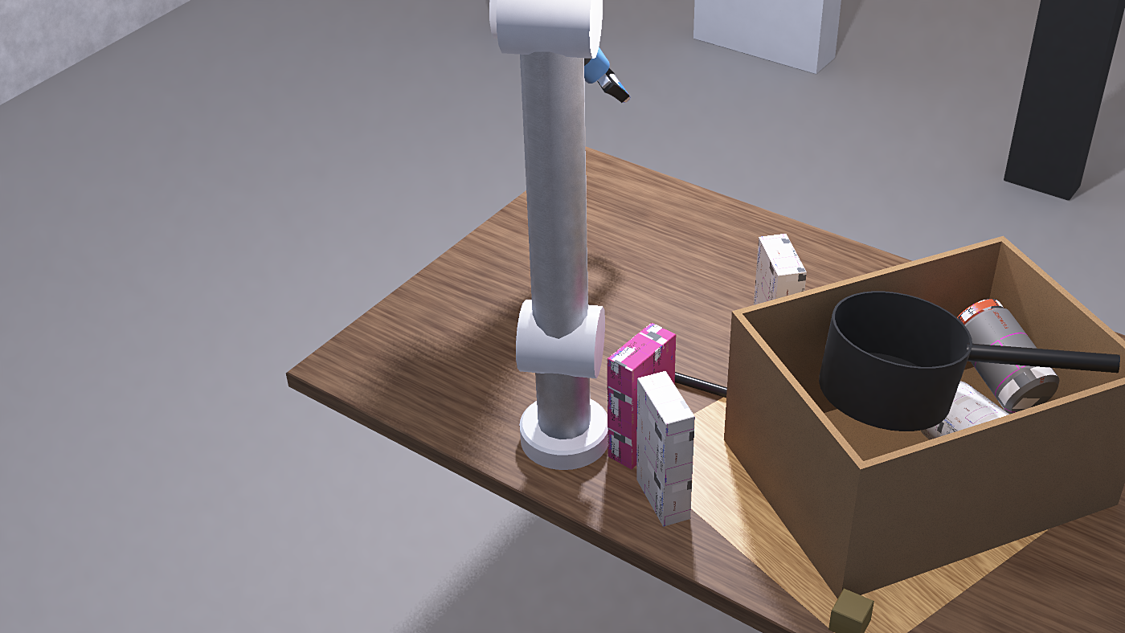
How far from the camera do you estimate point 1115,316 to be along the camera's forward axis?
129.37 inches

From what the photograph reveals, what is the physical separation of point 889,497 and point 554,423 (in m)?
0.46

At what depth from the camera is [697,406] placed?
6.095ft

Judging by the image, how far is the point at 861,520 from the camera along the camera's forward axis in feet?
4.93

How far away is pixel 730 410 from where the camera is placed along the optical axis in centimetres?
175.4

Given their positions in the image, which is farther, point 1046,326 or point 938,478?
point 1046,326

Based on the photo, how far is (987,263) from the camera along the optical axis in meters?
1.78

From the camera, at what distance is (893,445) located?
1783 millimetres

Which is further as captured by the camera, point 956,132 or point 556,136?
point 956,132

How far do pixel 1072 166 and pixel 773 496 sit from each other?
231.0cm

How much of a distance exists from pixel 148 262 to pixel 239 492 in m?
0.95

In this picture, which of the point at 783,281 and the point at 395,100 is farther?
the point at 395,100

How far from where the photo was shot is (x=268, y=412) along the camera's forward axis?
3.10 meters

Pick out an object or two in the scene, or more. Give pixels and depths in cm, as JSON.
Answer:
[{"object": "cube", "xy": [851, 613], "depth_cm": 152.5}, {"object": "jar", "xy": [1006, 377], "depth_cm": 163.0}]

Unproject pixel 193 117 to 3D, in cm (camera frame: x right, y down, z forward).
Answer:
(-114.7, -61.8, 418.0)

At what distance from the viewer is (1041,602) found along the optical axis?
157.6 centimetres

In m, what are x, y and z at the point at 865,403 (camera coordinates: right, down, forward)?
(0.364, 0.105, 1.615)

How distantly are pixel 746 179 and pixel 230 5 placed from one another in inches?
82.68
